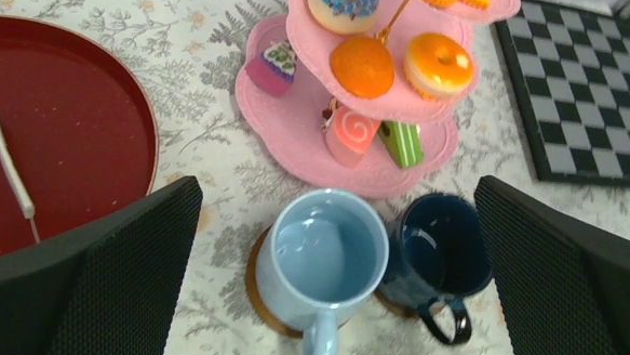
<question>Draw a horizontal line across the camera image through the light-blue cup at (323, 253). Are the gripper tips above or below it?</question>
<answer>above</answer>
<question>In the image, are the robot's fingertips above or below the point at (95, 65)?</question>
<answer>below</answer>
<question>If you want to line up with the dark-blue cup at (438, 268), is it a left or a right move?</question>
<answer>right</answer>
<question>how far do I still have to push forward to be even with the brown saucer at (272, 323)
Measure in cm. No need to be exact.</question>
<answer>4</answer>
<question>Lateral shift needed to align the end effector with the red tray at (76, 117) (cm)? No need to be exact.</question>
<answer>26 left</answer>
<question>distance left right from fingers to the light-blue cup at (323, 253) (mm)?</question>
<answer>19 left</answer>
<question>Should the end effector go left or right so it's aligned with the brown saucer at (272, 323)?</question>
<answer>left</answer>
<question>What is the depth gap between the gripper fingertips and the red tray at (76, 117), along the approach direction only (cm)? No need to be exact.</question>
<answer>20</answer>
